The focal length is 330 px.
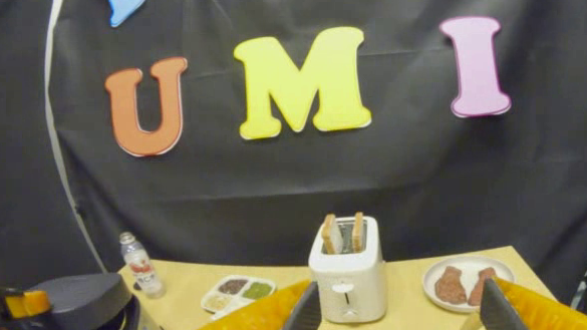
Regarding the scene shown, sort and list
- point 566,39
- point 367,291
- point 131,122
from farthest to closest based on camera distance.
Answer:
point 131,122, point 566,39, point 367,291

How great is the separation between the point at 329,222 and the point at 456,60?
569 mm

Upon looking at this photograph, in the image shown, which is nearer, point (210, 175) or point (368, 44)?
point (368, 44)

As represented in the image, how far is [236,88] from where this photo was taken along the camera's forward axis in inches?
34.62

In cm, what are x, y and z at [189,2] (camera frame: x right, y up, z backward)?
(-36.9, 54.9, -85.1)

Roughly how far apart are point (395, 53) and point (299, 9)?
307 millimetres

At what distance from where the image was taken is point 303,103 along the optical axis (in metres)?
0.848

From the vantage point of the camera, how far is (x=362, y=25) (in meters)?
0.781

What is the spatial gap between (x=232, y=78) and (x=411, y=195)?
2.031ft

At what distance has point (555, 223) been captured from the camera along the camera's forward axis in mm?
726

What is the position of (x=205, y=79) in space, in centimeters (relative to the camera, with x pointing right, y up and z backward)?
(-27.1, 27.1, -89.0)

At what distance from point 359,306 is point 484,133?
1.937ft

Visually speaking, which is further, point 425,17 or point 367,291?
point 425,17

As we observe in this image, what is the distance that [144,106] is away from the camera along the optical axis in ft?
3.031

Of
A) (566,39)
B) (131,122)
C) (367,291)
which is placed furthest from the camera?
(131,122)

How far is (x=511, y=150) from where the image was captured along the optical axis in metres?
0.729

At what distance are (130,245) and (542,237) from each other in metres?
1.157

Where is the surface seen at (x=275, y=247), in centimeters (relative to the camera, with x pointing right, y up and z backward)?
(-6.3, -27.0, -92.7)

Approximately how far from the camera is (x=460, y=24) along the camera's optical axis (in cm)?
69.9

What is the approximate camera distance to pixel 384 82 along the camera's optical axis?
0.791 metres

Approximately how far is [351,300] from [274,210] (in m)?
0.422

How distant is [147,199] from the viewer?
0.975 m

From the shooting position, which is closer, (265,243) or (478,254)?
(478,254)
